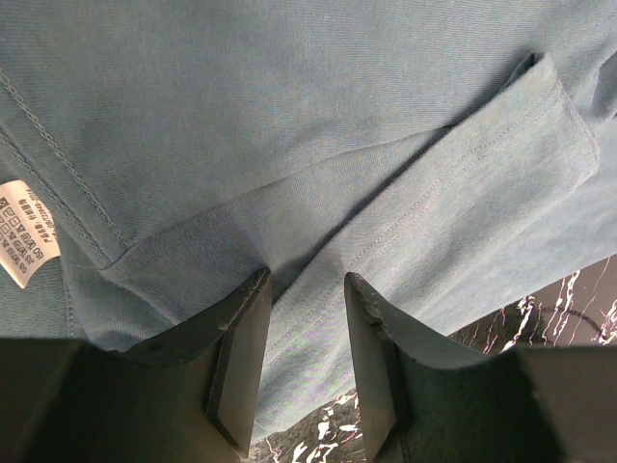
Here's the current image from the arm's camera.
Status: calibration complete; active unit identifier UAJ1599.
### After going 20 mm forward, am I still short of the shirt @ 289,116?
Yes

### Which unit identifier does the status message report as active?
UAJ1599

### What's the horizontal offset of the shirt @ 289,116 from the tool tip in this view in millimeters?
Left by 5 mm

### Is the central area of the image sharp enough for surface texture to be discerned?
Yes, the central area is in focus and fine surface texture is visible.

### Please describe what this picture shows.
A dark two-fingered gripper is positioned over a crumpled grey-blue fabric item with stitched seams and a white tag, lying on a dark surface with pale, vein-like markings.

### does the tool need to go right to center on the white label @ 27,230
No

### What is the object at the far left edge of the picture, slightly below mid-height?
A white tag with printed text

